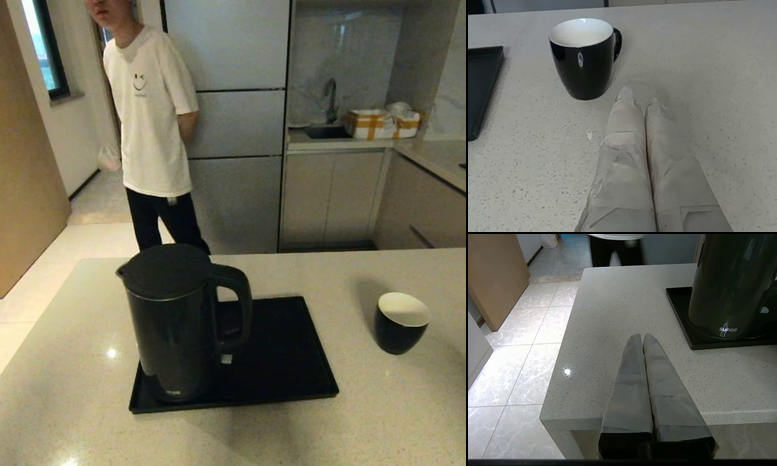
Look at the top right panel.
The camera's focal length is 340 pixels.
**Hey, how wide's the cup @ (585, 56)? Report lengths in meters. Round it.**
0.09 metres.

**Along the viewing direction, how far away is the cup @ (585, 56)? Report lengths in meters. Round it.**
0.44 metres.

